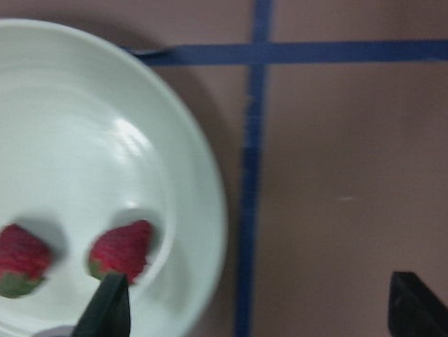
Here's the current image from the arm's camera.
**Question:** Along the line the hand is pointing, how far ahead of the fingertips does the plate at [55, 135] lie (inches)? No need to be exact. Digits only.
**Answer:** 3

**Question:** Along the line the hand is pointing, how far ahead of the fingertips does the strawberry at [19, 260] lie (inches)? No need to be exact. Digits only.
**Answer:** 2

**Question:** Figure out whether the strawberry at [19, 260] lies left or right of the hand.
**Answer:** left

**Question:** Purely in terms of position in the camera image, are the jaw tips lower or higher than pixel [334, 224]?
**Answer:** lower

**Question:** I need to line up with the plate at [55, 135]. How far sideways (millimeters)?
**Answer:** left 99

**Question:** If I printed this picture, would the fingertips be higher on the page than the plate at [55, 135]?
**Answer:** no

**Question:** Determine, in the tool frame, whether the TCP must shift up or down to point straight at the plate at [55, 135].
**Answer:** up

